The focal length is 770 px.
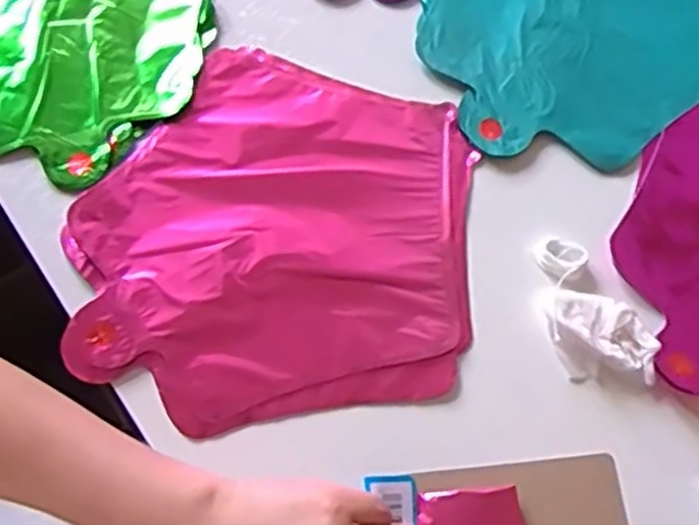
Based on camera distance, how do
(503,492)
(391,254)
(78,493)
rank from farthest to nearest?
(391,254)
(503,492)
(78,493)

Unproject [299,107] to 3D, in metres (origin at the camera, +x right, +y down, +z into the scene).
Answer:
(-0.034, -0.104, 0.518)

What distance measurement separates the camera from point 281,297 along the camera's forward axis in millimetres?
472

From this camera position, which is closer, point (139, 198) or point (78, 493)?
point (78, 493)

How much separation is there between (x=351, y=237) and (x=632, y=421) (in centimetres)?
20.0

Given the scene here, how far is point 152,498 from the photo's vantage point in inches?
14.94

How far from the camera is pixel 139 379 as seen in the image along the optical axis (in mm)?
452

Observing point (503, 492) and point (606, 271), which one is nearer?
point (503, 492)

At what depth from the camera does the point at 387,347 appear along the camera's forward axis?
466 mm

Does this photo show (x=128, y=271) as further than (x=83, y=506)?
Yes

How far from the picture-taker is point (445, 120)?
0.519 metres

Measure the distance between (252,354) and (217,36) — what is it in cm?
22.7

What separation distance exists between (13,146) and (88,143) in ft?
0.162

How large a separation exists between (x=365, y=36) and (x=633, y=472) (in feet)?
1.085

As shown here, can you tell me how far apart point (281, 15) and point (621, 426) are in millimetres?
352

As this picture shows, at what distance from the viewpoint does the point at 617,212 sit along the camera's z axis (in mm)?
507

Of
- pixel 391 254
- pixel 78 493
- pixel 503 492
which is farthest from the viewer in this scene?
pixel 391 254

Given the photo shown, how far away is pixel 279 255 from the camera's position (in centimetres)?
47.9

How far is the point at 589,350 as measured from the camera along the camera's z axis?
46.4cm

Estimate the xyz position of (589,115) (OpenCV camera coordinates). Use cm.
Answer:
(16.2, -9.9, 52.9)

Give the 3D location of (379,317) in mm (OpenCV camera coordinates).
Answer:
(18, 33, 472)

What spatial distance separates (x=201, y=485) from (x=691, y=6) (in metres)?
0.486

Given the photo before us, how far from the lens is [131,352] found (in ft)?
1.489
